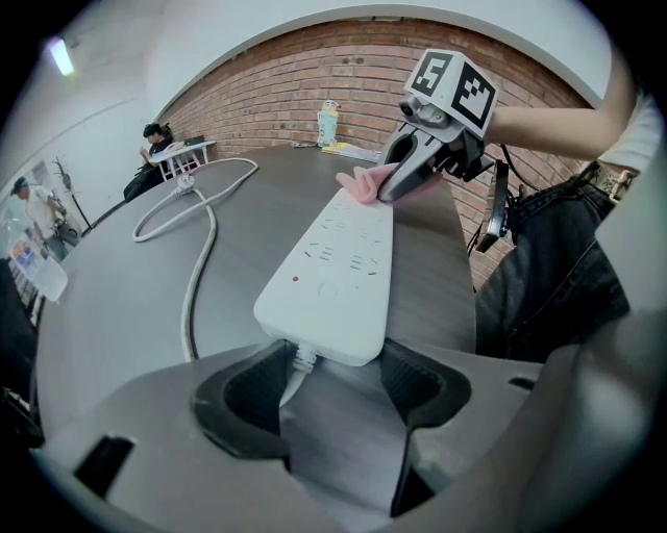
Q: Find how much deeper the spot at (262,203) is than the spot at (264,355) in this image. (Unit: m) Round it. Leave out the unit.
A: 0.17
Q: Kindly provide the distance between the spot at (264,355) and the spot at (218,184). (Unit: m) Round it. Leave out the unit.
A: 0.39
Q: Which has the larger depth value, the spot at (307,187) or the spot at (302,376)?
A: spot at (307,187)
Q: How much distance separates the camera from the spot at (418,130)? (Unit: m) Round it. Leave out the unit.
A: 0.14
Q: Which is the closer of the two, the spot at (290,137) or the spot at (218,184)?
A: spot at (218,184)
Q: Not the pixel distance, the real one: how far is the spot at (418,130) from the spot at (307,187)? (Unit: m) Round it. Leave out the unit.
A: 0.22
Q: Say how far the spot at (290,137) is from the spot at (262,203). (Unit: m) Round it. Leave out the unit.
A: 0.92
